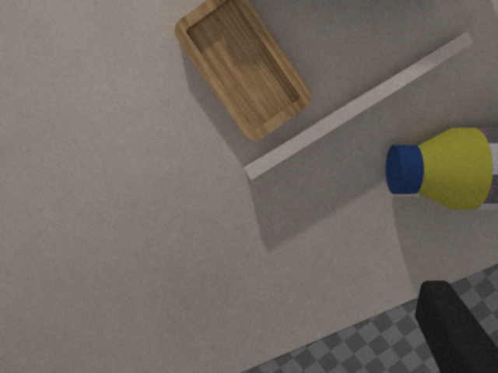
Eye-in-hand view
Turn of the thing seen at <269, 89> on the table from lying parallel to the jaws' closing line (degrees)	54
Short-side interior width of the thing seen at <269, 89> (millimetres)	35
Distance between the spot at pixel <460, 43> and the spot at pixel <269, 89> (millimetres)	117
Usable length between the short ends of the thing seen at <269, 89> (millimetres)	74
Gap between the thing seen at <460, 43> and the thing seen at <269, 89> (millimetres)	10
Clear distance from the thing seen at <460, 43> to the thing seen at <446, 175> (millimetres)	27
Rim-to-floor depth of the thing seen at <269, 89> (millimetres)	8
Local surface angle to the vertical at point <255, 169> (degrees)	90
